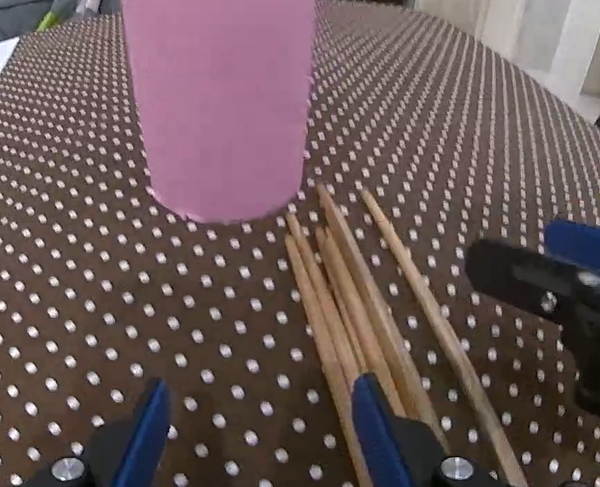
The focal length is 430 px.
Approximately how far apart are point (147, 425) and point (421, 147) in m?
0.231

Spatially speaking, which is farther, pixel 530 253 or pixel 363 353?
pixel 363 353

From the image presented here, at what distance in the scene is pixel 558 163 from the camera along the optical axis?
0.280 meters

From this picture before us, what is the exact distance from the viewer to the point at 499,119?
0.318 meters

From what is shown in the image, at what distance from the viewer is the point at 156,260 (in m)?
0.174

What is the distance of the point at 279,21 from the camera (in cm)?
13.8

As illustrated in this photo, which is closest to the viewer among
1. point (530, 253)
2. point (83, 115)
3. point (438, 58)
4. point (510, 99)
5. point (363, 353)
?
point (530, 253)

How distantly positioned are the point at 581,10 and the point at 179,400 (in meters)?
3.480

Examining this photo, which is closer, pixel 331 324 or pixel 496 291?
pixel 496 291

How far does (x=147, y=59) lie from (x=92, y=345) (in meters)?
0.111

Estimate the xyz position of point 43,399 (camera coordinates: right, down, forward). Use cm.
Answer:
(-8.9, 5.4, 12.2)

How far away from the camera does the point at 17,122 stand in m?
0.258

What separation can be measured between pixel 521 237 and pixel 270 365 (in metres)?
0.151

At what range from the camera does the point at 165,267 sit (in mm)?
171

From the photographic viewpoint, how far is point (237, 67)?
0.143 metres

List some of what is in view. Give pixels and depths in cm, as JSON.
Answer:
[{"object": "cup", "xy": [221, 90], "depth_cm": 14.8}, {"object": "tablecloth", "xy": [46, 258], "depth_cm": 16.9}]

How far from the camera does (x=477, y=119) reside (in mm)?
308

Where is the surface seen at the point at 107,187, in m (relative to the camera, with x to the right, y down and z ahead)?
(-0.099, -0.030, 0.206)
